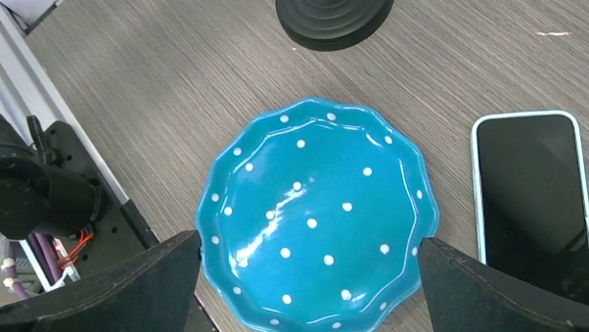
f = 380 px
The horizontal offset in the image from the tool tip to the blue plate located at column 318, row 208 is 0.005m right.
The fingertips would draw level with the blue plate after a forward move of 0.117m.
To grasp the phone stand located at column 331, row 7, the jaws have to slide right.
Moving straight along its axis, the tool tip reaches the level of the phone stand located at column 331, row 7 after 0.269m.
